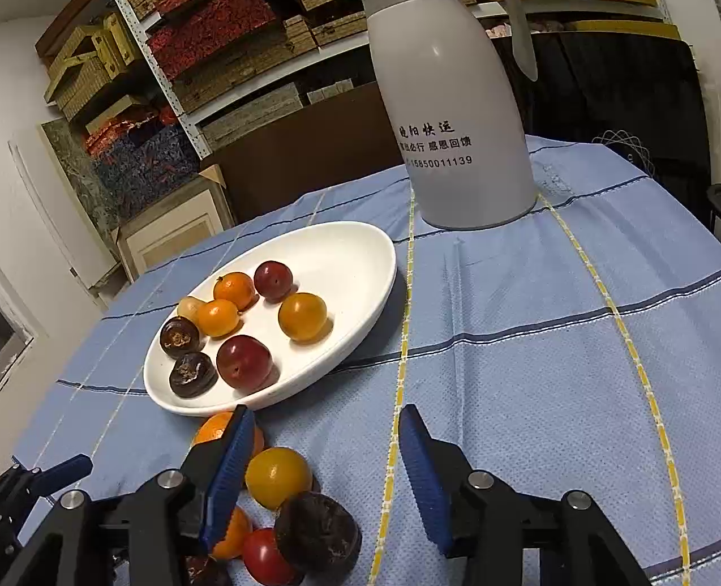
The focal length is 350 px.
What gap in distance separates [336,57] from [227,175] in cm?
57.2

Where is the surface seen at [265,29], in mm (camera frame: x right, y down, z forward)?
(-269, -846, 841)

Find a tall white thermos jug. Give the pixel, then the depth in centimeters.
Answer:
(456, 109), 27.2 centimeters

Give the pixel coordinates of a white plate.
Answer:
(371, 290)

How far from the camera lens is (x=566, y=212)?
30.2cm

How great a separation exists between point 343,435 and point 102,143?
1710mm

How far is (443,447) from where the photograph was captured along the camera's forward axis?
92 mm

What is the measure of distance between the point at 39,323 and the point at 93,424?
114.1 cm

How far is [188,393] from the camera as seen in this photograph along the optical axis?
0.251 metres

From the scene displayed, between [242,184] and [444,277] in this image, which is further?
[242,184]

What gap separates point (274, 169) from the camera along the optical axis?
112.9 cm

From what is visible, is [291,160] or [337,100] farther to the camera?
[291,160]

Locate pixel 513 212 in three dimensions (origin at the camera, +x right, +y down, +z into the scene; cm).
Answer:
(15.5, -8.3, 32.3)

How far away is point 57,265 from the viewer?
3.414ft

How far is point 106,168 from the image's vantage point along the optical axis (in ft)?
4.046

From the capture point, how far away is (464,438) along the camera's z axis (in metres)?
0.168

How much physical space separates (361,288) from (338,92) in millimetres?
989

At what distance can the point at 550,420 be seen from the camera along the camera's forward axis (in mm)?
157

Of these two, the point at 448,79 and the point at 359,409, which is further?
the point at 448,79
